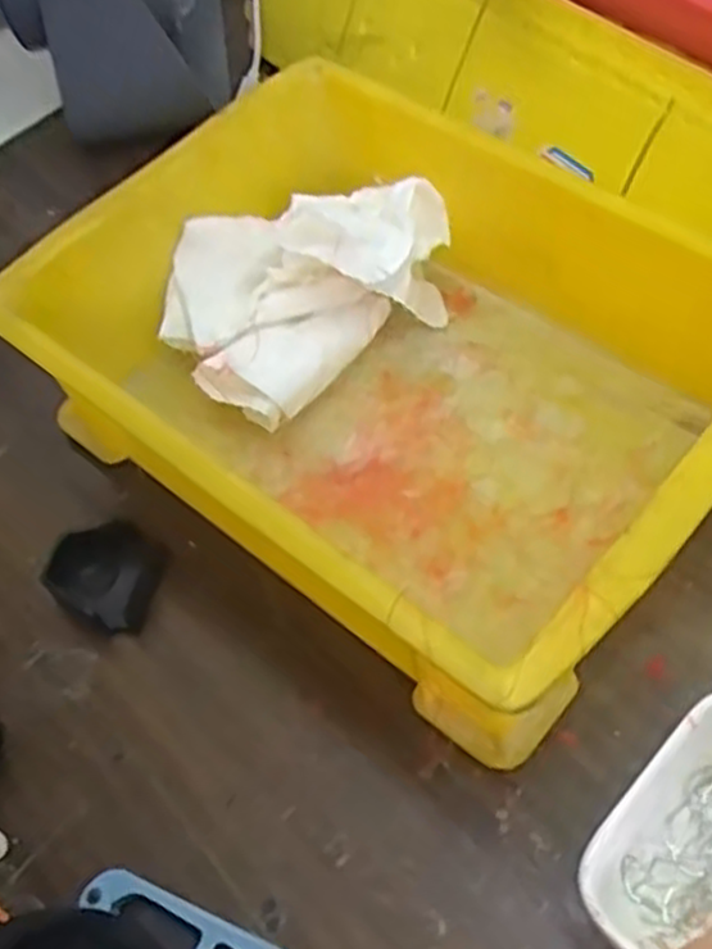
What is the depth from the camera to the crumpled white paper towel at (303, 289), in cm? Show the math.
Edge pixels: (163, 309), (447, 309)
Actual size across the view ≈ 11.6 cm
Apparent size = 447 − 163 = 284 px
Focal length ≈ 950 px
Depth = focal length × actual size ÷ apparent size = 950 × 11.6 ÷ 284 = 38.8 cm
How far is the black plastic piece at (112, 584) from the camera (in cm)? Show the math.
Edge pixels: (55, 546), (154, 596)
Actual size across the view ≈ 4.1 cm
Apparent size = √((154 − 55)² + (596 − 546)²) = 111 px
Depth = focal length × actual size ÷ apparent size = 950 × 4.1 ÷ 111 = 35.1 cm
